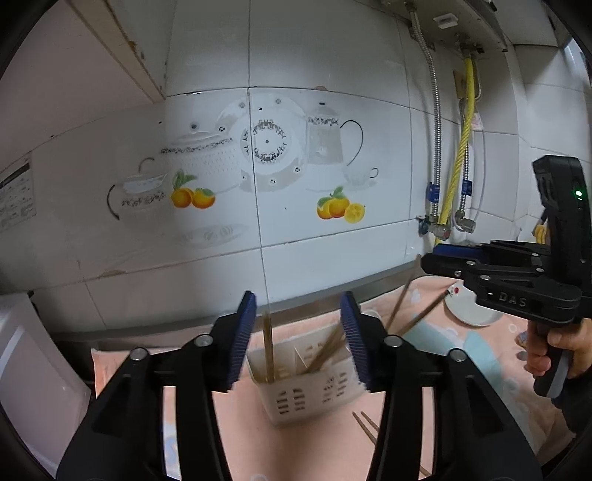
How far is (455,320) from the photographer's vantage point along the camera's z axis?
437mm

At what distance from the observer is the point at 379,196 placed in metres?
0.417

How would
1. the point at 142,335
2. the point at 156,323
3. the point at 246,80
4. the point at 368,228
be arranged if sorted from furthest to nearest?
the point at 368,228 → the point at 156,323 → the point at 142,335 → the point at 246,80

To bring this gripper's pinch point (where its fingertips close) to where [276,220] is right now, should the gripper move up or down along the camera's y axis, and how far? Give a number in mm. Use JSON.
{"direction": "up", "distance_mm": 65}

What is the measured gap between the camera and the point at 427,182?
18.07 inches

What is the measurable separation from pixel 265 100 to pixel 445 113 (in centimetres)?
45.5

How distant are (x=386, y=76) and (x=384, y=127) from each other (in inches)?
4.48

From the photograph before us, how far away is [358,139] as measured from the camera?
363mm

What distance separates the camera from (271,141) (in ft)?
1.030

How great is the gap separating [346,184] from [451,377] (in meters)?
0.361

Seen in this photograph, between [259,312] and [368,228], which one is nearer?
[259,312]

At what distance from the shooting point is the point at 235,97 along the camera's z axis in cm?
27.3

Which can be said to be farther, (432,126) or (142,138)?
(432,126)

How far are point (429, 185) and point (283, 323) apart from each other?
0.422 meters

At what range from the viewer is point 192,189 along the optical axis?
29.4 cm

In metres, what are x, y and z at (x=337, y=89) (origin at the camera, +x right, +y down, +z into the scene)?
(0.065, -0.252, 0.320)

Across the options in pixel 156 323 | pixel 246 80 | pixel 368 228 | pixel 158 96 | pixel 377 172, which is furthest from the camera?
pixel 368 228

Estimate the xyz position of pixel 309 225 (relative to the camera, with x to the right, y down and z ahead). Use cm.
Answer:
(1.9, -2.3, 38.2)

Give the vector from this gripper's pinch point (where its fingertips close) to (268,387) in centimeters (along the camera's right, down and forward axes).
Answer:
(-3.3, 13.0, 8.3)

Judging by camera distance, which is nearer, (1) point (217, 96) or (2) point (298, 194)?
(1) point (217, 96)

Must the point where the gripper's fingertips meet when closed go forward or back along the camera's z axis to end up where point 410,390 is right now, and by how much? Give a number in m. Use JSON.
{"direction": "back", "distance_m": 0.077}

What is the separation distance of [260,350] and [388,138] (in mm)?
421

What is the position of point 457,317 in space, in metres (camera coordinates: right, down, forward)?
(0.374, 0.183, 0.417)

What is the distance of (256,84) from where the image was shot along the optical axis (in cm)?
27.6

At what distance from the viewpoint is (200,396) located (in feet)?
0.169

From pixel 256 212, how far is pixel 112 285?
27.8 cm

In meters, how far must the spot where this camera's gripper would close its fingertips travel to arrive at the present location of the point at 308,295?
0.300
